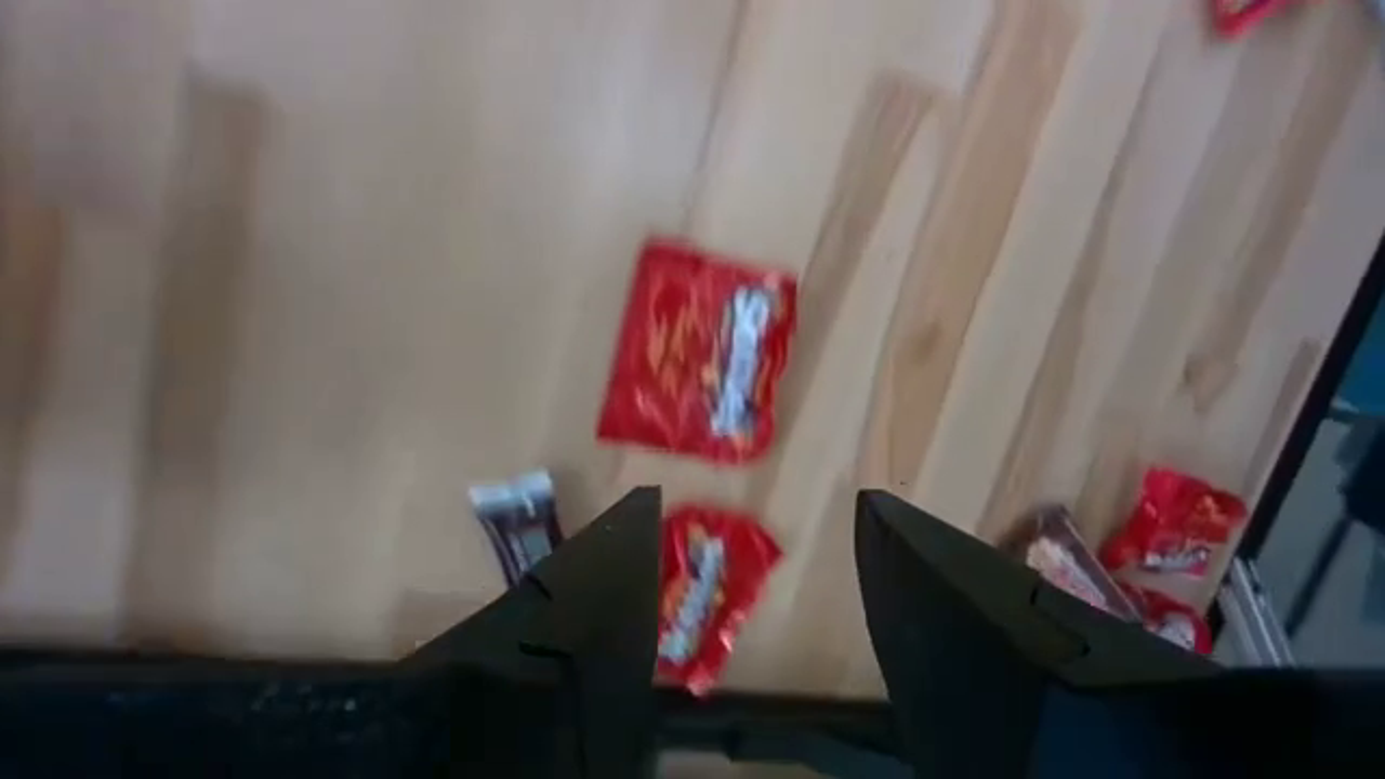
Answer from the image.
Tell me how wide the red candy wrapper at (708,310) is. Answer in meters. Digits only.
Answer:
0.067
Depth of the red candy wrapper at (708,310) from the viewer? Answer in meters. Digits only.
Answer:
0.273
From where this photo was taken, how far away is the red candy packet at (1191,516)? Answer in meters. Digits only.
Answer:
0.354
